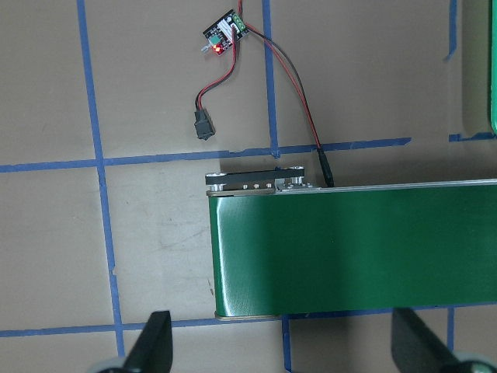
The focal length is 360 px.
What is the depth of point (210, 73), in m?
0.478
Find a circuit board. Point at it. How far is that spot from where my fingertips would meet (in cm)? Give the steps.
Where the fingertips would meet: pixel (278, 317), depth: about 16.0 cm
Circuit board: pixel (218, 35), depth: about 46.7 cm
Forward = object depth - fingertip depth = 46.7 - 16.0 = 30.7 cm
Right of the fingertips: about -5.4 cm
Down from the fingertips: about -25.5 cm
Straight-line distance = sqrt(forward^2 + right^2 + down^2) = sqrt(30.7^2 + (-5.4)^2 + (-25.5)^2) = 40.3 cm
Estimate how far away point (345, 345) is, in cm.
52.6
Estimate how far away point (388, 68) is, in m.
0.478
